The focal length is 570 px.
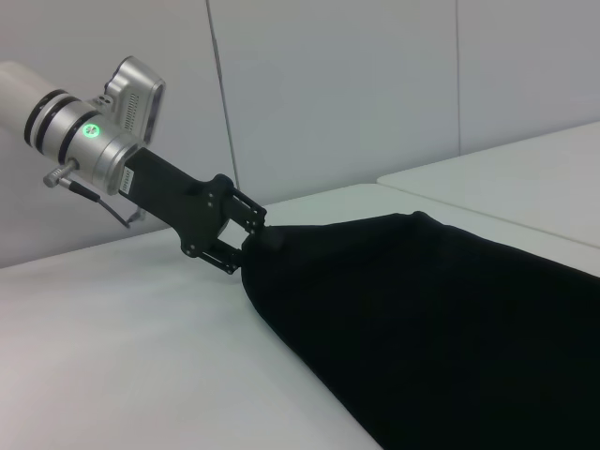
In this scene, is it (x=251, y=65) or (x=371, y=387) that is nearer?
(x=371, y=387)

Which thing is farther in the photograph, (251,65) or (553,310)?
(251,65)

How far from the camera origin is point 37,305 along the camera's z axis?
1.760 ft

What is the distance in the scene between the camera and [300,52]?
0.771 m

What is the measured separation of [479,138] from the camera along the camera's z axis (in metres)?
0.944

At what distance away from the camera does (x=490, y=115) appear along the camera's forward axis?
0.941m

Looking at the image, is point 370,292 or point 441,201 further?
point 441,201

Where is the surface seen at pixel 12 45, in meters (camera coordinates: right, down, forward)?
(-0.321, -0.198, 0.627)

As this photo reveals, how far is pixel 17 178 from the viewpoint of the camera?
0.657m

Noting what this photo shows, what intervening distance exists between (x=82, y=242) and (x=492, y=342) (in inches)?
20.51

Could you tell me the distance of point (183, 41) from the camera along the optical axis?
0.703m

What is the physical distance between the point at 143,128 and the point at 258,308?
0.225m

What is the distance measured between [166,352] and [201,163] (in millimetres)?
375

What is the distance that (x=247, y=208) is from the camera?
19.62 inches

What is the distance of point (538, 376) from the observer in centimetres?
33.6

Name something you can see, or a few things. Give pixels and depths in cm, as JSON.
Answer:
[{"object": "pale wall", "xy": [327, 93], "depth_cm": 80.5}]

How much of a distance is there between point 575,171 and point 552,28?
31.4cm

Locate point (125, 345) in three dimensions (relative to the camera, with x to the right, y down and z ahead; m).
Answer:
(-0.139, 0.092, 0.439)
